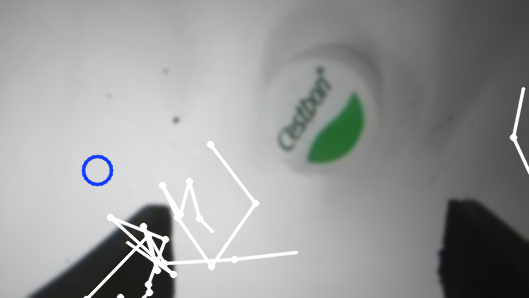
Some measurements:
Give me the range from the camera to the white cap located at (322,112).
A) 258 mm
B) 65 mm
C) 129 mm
C) 129 mm

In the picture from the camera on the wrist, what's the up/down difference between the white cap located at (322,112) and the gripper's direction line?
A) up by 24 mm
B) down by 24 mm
A) up by 24 mm

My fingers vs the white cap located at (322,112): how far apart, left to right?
Right by 4 mm.

